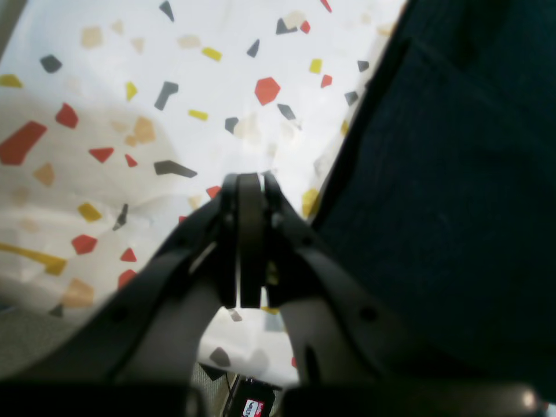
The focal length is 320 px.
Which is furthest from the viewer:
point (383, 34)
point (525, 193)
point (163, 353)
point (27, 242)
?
point (525, 193)

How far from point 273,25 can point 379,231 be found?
4.85 inches

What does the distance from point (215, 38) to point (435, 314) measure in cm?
19.7

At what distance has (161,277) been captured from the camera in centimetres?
7.2

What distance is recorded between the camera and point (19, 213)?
4.78 inches

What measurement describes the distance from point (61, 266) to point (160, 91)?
0.09m

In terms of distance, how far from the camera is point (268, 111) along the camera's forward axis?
0.16 metres

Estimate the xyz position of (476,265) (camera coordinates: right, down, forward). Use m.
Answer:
(0.121, 0.035, 0.204)

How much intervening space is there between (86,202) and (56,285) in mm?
37

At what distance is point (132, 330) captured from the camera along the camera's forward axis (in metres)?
0.06

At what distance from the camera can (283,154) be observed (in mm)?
165

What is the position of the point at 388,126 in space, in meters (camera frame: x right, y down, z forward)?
(0.061, -0.046, 0.182)

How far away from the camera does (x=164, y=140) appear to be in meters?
0.15

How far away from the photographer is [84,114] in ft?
0.43

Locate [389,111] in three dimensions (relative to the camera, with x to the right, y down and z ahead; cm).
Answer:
(6.1, -5.4, 18.2)

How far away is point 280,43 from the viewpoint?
0.531 ft

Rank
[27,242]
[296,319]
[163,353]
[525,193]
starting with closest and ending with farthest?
[163,353]
[296,319]
[27,242]
[525,193]

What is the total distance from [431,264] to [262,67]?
0.15 meters

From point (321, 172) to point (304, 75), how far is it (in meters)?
0.05

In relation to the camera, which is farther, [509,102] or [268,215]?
[509,102]

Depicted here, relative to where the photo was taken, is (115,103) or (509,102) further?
(509,102)

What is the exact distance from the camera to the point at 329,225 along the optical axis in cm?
17.4

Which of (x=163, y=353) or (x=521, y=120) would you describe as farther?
(x=521, y=120)
